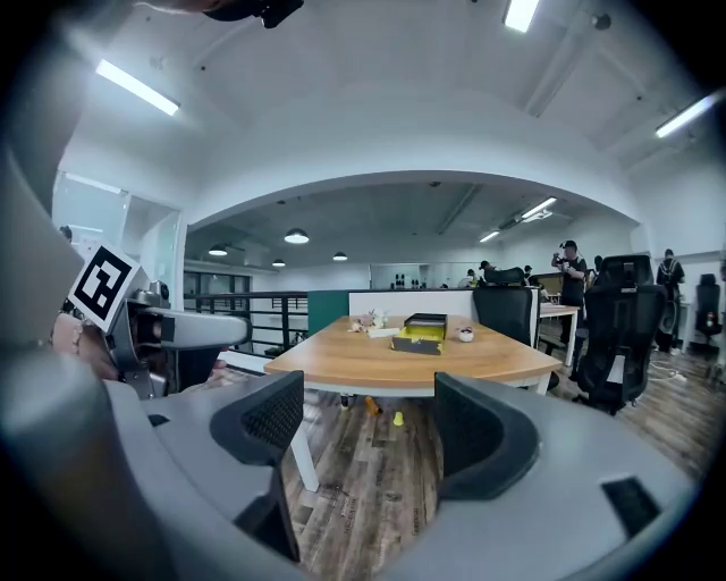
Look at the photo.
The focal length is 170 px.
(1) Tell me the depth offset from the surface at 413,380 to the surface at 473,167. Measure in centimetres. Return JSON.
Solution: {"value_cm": 91}
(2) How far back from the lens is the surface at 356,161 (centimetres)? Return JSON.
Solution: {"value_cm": 152}
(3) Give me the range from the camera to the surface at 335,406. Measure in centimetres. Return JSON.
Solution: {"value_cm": 127}
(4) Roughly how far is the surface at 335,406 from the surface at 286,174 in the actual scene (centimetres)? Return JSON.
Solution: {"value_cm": 243}
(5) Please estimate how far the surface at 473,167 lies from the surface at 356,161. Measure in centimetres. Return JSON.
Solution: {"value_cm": 119}
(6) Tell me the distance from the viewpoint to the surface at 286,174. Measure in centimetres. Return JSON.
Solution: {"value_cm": 165}
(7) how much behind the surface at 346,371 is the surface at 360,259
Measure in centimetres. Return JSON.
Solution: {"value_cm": 493}
